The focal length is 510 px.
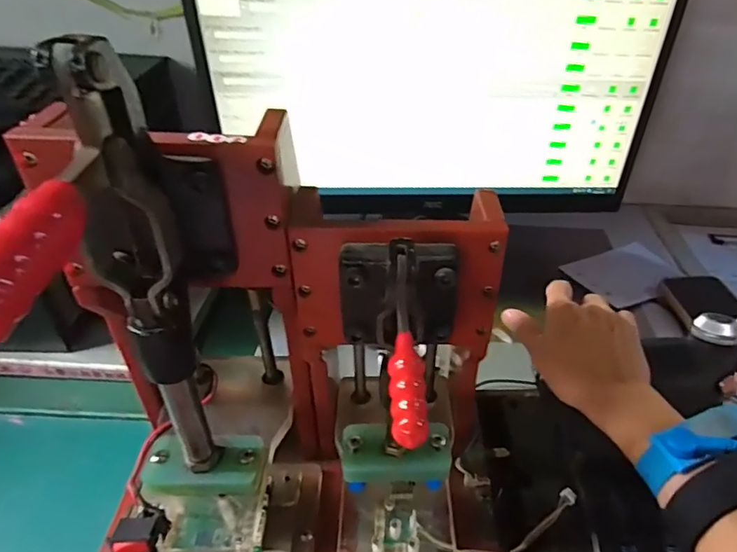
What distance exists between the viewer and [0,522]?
0.443m

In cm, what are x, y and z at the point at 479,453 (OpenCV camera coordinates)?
(8.3, 13.1, 36.6)

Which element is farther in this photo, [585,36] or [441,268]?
[585,36]

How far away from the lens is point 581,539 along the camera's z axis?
1.053 ft

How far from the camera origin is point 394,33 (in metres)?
0.554

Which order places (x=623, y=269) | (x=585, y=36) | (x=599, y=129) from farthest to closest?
(x=623, y=269) > (x=599, y=129) > (x=585, y=36)

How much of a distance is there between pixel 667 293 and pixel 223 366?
53.0 centimetres

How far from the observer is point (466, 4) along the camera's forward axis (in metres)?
0.526

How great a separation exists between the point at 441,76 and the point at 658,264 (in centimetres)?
38.3

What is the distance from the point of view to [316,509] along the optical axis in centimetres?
33.9

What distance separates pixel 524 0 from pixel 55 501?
2.068 feet

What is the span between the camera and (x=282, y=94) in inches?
23.38

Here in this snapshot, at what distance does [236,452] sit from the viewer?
0.299 metres

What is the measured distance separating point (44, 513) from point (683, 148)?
35.69 inches

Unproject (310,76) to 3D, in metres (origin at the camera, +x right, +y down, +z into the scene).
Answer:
(-0.059, -0.217, 0.584)

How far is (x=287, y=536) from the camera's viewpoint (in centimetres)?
31.4

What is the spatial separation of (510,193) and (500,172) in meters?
0.036

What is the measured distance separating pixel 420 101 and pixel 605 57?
0.683ft

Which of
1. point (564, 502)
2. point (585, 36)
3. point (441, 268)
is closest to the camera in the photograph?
point (441, 268)

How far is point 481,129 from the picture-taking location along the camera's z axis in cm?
61.1

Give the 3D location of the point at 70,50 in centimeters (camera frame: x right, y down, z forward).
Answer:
(-8.8, -6.7, 16.9)

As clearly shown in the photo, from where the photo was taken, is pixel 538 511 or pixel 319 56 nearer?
pixel 538 511

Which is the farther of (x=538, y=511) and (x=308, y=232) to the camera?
(x=538, y=511)
